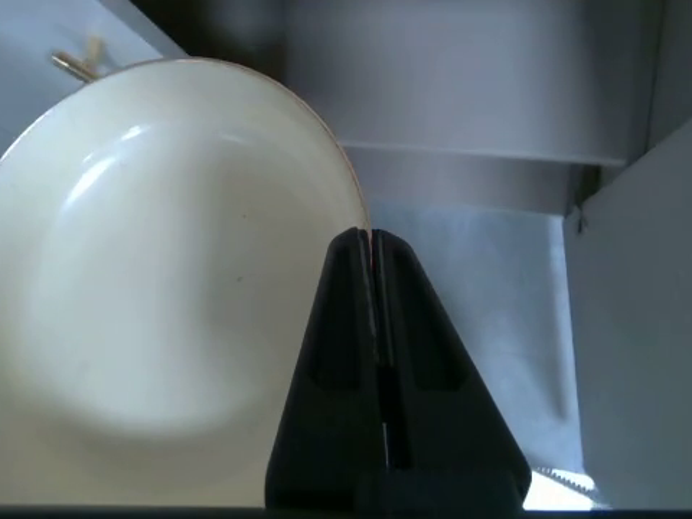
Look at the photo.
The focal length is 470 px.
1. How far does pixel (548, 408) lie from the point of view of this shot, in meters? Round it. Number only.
0.85
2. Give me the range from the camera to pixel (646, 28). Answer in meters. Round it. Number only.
0.48
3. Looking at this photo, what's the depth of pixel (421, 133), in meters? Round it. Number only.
0.54
